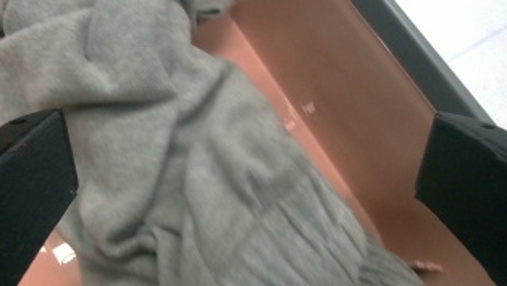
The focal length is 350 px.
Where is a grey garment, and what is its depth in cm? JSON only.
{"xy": [223, 246], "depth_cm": 10.3}
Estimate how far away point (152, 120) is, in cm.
12.9
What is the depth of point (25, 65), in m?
0.136
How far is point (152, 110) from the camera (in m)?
0.131
